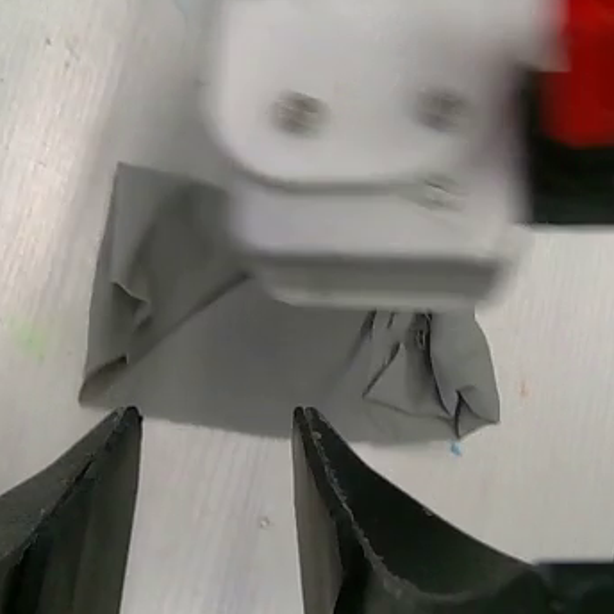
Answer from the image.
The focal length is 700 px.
Prompt: Quick one: lateral offset from the jaws to the grey cloth near (x=193, y=345)? Give it in centimeters. Positive means right.
Response: -1.4

Prompt: the depth at the grey cloth near (x=193, y=345)? Give it in centimeters.
Response: 24.6

